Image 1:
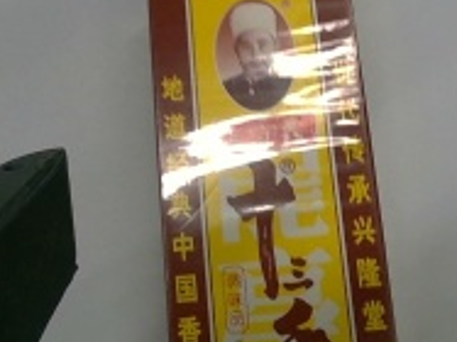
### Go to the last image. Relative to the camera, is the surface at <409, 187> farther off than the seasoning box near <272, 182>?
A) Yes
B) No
A

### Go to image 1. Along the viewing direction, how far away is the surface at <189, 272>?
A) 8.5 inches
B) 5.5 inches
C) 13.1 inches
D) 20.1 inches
B

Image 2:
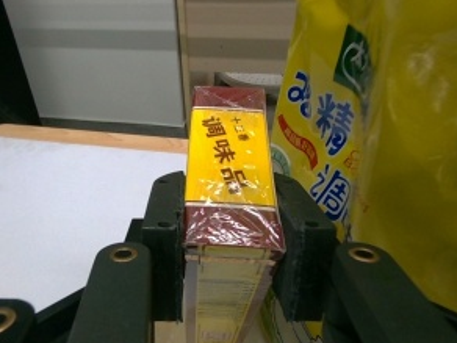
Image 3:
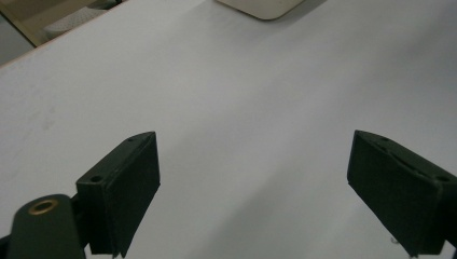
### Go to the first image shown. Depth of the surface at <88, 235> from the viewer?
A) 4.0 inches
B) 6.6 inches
B

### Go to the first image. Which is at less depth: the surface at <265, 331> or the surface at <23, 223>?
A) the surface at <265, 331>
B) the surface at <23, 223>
B

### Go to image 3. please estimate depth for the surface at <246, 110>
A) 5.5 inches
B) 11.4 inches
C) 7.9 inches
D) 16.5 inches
C

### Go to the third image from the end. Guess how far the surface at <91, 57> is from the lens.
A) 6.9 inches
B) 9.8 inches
A

